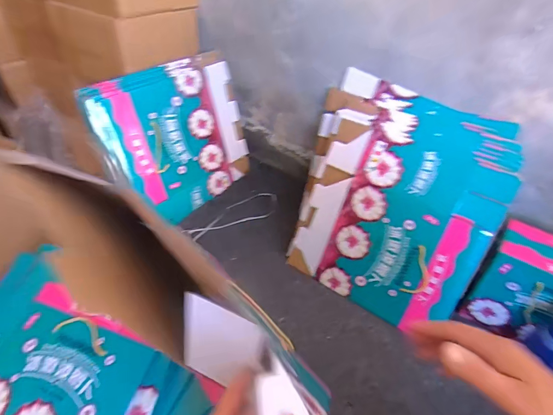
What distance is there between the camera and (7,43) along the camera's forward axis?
1315mm

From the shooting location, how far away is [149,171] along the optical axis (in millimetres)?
1055

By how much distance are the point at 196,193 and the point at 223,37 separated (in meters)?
0.521

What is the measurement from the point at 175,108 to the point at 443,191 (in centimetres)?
79.2

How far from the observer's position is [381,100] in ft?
3.217

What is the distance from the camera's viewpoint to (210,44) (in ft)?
3.947

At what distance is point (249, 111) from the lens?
133.4cm

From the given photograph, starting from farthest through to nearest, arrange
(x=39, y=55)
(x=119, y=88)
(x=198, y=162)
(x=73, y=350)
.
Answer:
(x=39, y=55) → (x=198, y=162) → (x=119, y=88) → (x=73, y=350)

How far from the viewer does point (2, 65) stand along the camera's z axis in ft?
4.418

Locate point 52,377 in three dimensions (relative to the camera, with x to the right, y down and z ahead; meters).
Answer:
(-0.429, 0.326, 0.678)

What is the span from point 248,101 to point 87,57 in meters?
0.558

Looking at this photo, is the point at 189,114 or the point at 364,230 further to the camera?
the point at 189,114

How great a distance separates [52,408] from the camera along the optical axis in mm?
646

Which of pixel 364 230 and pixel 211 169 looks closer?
pixel 364 230

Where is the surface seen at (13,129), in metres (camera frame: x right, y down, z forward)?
(-0.952, -0.282, 1.282)

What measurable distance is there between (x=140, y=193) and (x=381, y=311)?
779mm

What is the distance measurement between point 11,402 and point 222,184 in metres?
0.826

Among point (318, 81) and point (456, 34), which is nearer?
point (456, 34)

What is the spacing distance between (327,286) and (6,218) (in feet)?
3.060

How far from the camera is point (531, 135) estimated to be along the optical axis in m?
0.870

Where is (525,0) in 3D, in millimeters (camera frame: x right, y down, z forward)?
(519, -433, 737)

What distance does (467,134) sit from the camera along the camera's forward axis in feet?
2.914

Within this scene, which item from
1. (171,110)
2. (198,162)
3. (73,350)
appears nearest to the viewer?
(73,350)
